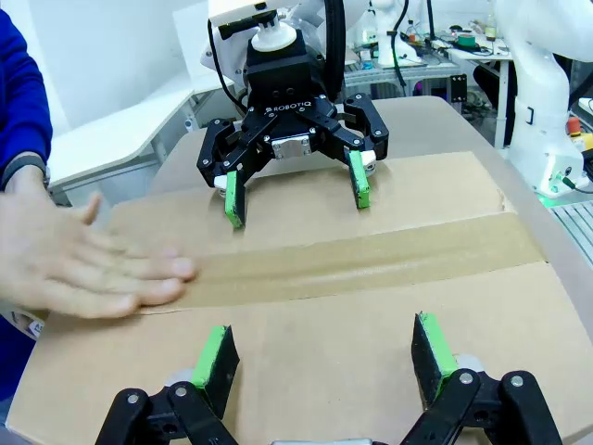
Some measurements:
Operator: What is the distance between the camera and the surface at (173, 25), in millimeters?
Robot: 2331
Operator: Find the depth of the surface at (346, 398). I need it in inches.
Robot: 5.0
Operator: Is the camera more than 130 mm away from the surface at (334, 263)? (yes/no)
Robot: Yes.
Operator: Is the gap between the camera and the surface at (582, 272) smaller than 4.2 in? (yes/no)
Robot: No.
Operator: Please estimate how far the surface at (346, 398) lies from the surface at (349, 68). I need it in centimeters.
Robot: 159.5
